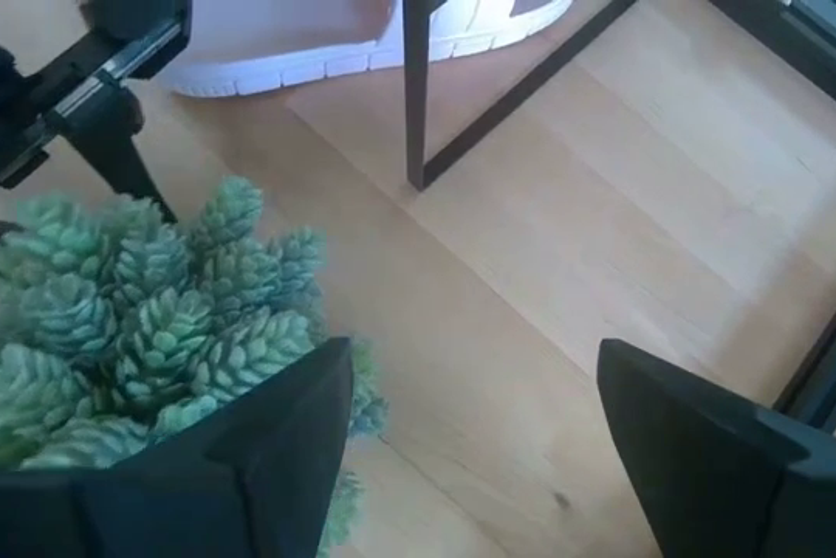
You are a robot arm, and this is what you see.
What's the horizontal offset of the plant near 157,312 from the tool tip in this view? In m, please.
left 0.094
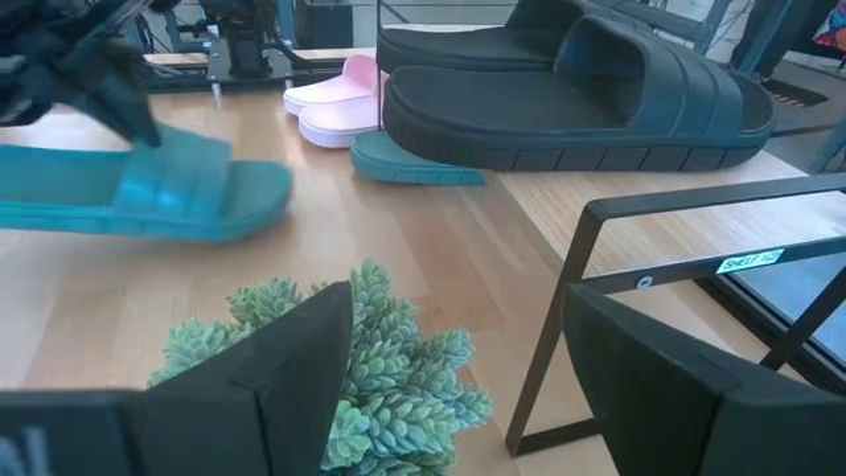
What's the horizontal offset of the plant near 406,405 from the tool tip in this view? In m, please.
left 0.016
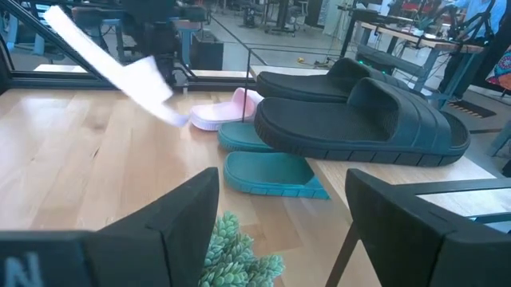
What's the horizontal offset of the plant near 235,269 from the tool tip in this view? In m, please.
left 0.023
